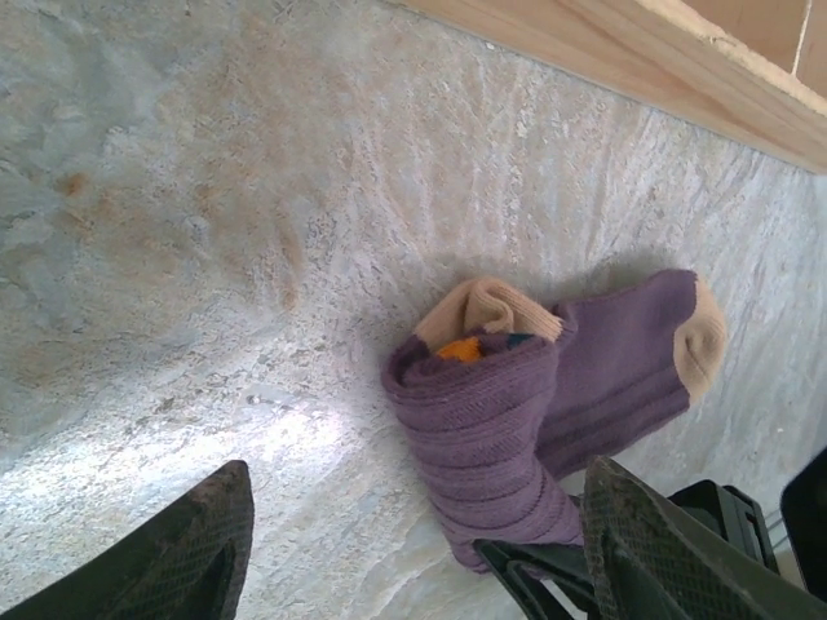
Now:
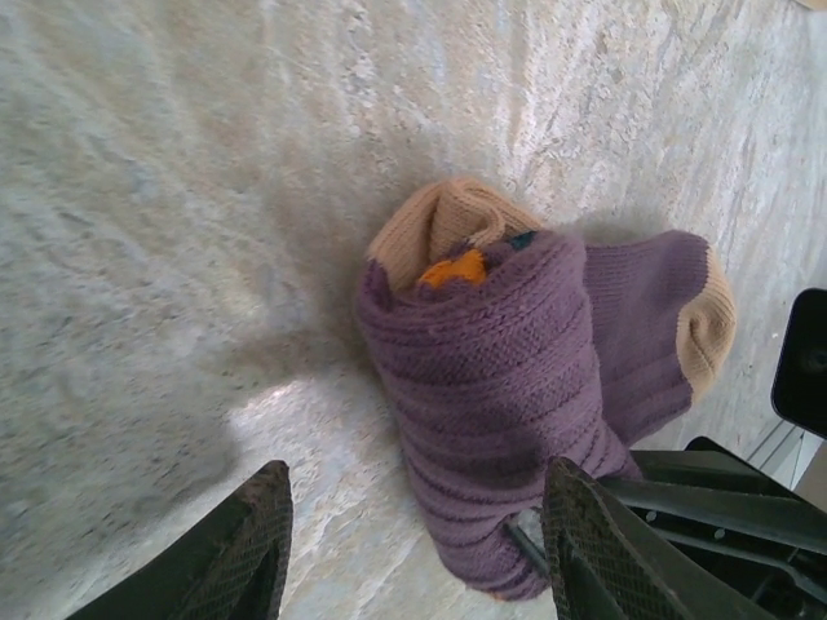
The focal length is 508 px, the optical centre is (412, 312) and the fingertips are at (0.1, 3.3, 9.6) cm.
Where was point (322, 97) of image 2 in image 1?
[492, 218]
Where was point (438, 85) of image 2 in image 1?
[551, 215]
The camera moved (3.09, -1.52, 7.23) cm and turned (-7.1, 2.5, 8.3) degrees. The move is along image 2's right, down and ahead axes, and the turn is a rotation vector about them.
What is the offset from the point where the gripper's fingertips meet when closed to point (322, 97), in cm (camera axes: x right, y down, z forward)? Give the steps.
In image 1: (492, 218)
Lens distortion: small
With the camera's turn undone = (492, 218) rotated by (7.1, -2.5, -8.3) degrees = (452, 143)
Shift in x = 452 - 322 = 130 px
Pixels from centre = 452 - 412 = 40 px
Depth = (focal length * move right - pixels from centre * move ahead) / shift = (508 * 3.09 - 40 * 7.23) / 130 = (1569.72 - 289.2) / 130 = 1280.52 / 130 = 9.9 cm
Right of the camera = (x - centre x) * depth / focal length = (322 - 412) * 9.9 / 508 = -1.8 cm
Down from the camera = (y - centre y) * depth / focal length = (97 - 312) * 9.9 / 508 = -4.2 cm
Offset = (right, down, depth) - fingertips = (-1.8, -4.2, 9.9) - (0.1, 3.3, 9.6) = (-1.9, -7.5, 0.3) cm
Would closing now pinch that exact spot? no
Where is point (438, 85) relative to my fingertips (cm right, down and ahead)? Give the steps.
In image 1: (551, 215)
Lens distortion: small
With the camera's turn undone = (551, 215) rotated by (7.1, -2.5, -8.3) degrees = (511, 131)
Shift in x = 511 - 438 = 73 px
Pixels from centre = 511 - 412 = 99 px
Depth = (focal length * move right - pixels from centre * move ahead) / shift = (508 * 3.09 - 99 * 7.23) / 73 = (1569.72 - 715.77) / 73 = 853.95 / 73 = 11.7 cm
Right of the camera = (x - centre x) * depth / focal length = (438 - 412) * 11.7 / 508 = 0.6 cm
Down from the camera = (y - centre y) * depth / focal length = (85 - 312) * 11.7 / 508 = -5.2 cm
Offset = (right, down, depth) - fingertips = (0.6, -5.2, 11.7) - (0.1, 3.3, 9.6) = (0.5, -8.5, 2.1) cm
Would closing now pinch that exact spot? no
